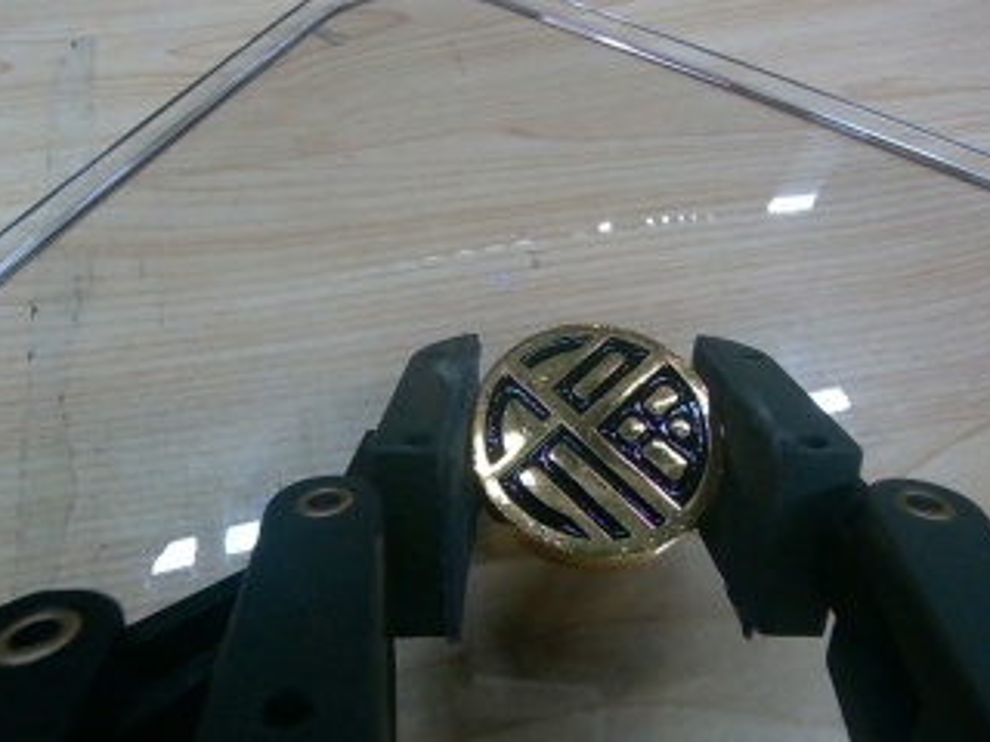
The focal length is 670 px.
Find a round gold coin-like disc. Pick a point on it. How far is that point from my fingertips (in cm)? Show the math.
Where the fingertips would meet: at (580, 416), depth: about 11.4 cm
Round gold coin-like disc: at (592, 434), depth: about 7.7 cm
Ahead = object depth - fingertip depth = 7.7 - 11.4 = -3.7 cm
Right of the fingertips: about -0.2 cm
Down from the fingertips: about 0.0 cm
Straight-line distance = sqrt(ahead^2 + right^2 + down^2) = sqrt((-3.7)^2 + (-0.2)^2 + 0.0^2) = 3.7 cm
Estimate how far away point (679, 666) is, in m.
0.103
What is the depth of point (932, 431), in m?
0.125
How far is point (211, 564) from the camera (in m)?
0.108
